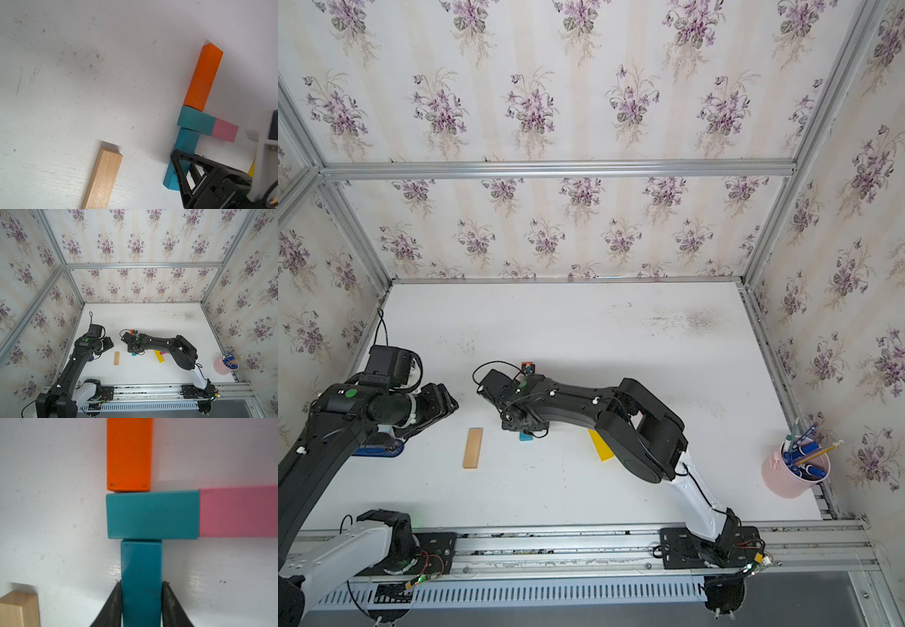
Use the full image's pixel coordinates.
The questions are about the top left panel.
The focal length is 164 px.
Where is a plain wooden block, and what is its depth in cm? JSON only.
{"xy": [102, 184], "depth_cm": 20.9}
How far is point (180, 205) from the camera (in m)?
0.283
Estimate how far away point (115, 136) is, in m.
0.219
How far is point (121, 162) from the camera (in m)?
0.213
